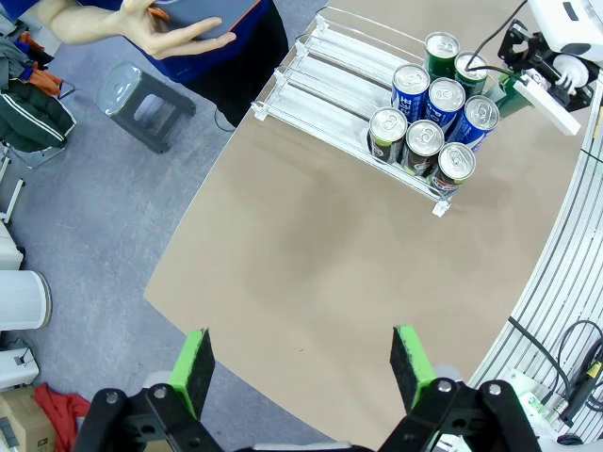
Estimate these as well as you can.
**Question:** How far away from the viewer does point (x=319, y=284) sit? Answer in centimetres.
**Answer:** about 55.3 centimetres

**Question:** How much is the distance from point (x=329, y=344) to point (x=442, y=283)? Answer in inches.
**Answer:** about 8.3 inches

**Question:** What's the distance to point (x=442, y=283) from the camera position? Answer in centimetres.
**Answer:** about 51.3 centimetres

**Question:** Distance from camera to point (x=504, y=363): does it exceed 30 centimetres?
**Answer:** yes

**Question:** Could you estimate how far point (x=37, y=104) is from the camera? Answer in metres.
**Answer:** about 1.421 metres

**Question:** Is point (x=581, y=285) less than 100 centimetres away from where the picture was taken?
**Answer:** yes

